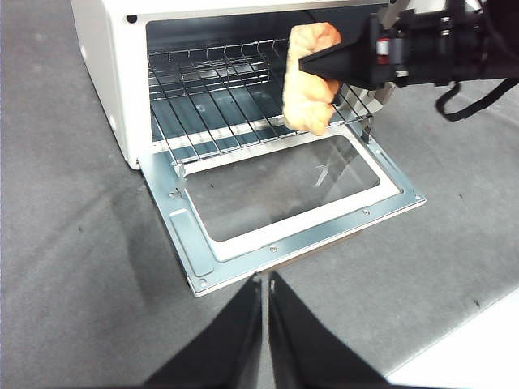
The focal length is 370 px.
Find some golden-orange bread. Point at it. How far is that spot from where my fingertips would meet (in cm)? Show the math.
Where the fingertips would meet: at (268, 283), depth ≈ 12.3 cm
Golden-orange bread: at (309, 93), depth ≈ 36.9 cm
Ahead = object depth - fingertip depth = 36.9 - 12.3 = 24.6 cm
Right of the fingertips ≈ 4.3 cm
Down from the fingertips ≈ -13.1 cm
Distance = √(ahead² + right² + down²) = √(24.6² + 4.3² + (-13.1)²) = 28.2 cm
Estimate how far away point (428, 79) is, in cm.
31.3
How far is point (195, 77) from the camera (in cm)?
50.6
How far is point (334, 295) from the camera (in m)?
0.39
